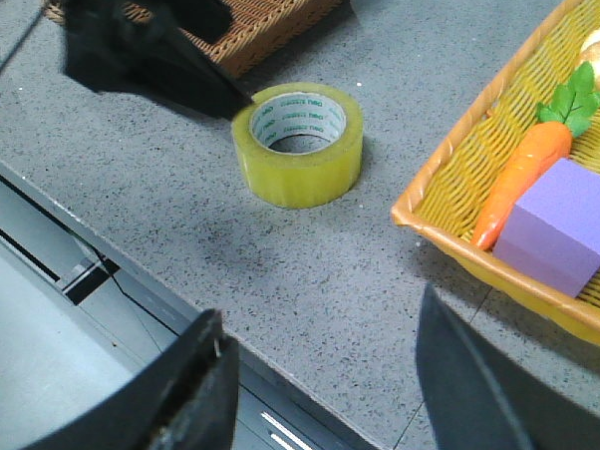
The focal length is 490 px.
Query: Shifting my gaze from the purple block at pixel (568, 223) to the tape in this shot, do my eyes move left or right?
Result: Left
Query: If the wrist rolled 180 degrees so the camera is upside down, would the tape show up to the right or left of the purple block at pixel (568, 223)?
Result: Right
